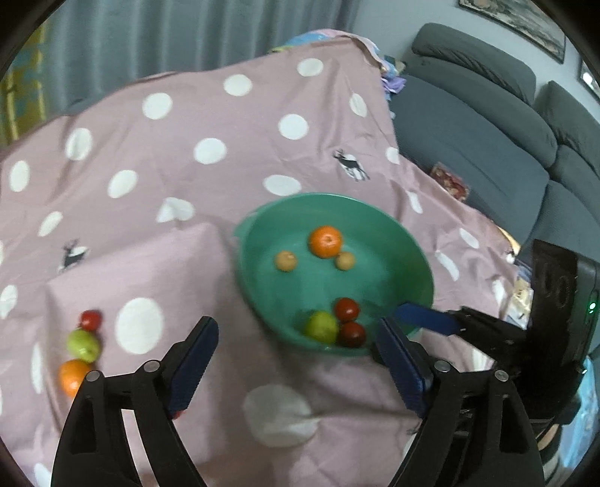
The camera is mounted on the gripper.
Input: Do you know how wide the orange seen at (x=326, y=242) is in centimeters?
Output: 4.5 cm.
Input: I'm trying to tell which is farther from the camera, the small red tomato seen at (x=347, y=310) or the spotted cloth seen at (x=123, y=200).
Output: The spotted cloth.
